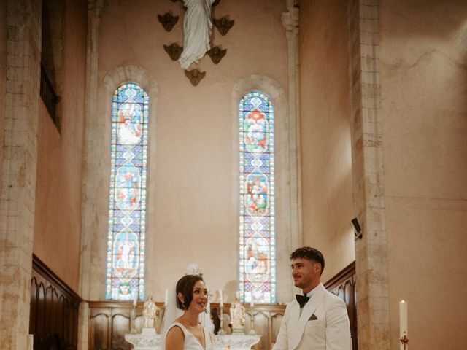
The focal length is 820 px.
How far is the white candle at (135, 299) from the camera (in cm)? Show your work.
Edges: (137, 290), (134, 306)
Physical span ~ 30.7 cm
Span in the image = sqrt((137 - 134)**2 + (306 - 290)**2) = 16 px
Distance = focal length * physical span / span in the image = 820 * 30.7 / 16 = 1573.4 cm
